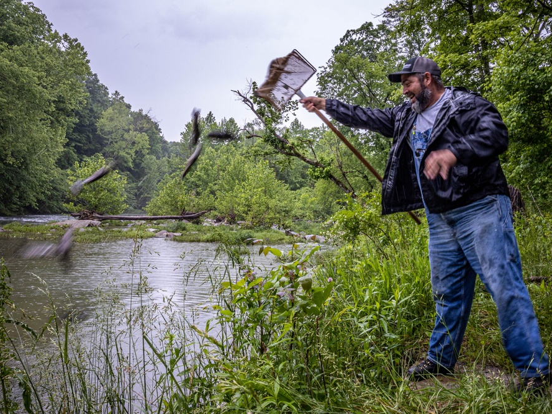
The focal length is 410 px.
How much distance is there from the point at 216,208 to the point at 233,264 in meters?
29.7

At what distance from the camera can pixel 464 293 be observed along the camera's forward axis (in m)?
2.20

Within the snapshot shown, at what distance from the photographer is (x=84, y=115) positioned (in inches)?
1769

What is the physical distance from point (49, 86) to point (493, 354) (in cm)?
2912

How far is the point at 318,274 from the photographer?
472 cm

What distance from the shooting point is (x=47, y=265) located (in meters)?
10.4

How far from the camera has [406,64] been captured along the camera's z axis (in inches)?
92.4

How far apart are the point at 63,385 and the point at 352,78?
20.2m

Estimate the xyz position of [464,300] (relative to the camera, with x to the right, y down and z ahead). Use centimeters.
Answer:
(101, 50, 220)

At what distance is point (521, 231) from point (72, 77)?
3115 cm

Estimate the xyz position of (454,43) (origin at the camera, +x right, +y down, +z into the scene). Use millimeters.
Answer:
(4878, -4470, 11208)

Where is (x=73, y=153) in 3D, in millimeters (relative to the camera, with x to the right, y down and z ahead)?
(-20080, -5360, 40702)

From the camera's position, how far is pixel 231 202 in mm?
29242

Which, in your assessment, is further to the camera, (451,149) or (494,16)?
(494,16)

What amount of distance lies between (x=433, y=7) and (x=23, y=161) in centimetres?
2584

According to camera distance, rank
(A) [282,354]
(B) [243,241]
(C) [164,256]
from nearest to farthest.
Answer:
(A) [282,354]
(B) [243,241]
(C) [164,256]

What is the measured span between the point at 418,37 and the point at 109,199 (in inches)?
736

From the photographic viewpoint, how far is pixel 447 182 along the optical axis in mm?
2082

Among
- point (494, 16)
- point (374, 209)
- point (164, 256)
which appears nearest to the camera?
point (374, 209)

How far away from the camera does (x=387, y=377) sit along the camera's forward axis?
2217 millimetres

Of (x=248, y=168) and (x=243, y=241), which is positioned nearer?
(x=243, y=241)

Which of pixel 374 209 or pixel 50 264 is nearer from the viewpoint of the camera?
pixel 374 209

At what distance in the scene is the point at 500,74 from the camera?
6882 millimetres
